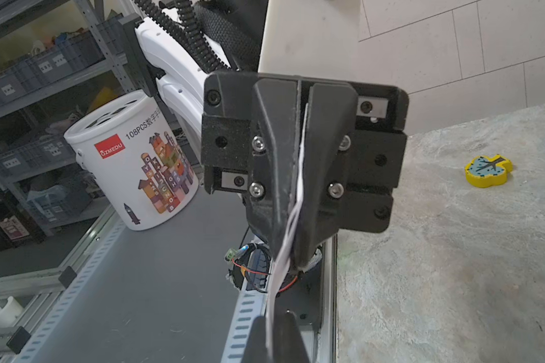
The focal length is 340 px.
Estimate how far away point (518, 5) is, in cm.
55.6
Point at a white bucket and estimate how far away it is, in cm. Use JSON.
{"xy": [123, 142], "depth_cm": 63.7}
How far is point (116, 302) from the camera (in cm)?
56.4
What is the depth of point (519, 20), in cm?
56.5
